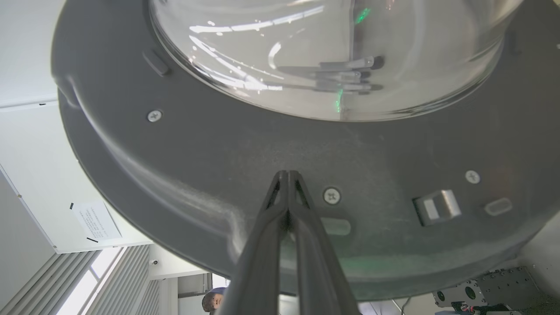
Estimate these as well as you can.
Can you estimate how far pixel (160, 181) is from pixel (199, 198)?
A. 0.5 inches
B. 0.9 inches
B
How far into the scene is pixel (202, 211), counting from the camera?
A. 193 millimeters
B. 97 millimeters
B
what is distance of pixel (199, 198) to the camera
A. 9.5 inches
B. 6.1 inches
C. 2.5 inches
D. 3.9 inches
D
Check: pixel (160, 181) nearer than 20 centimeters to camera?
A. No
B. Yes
B
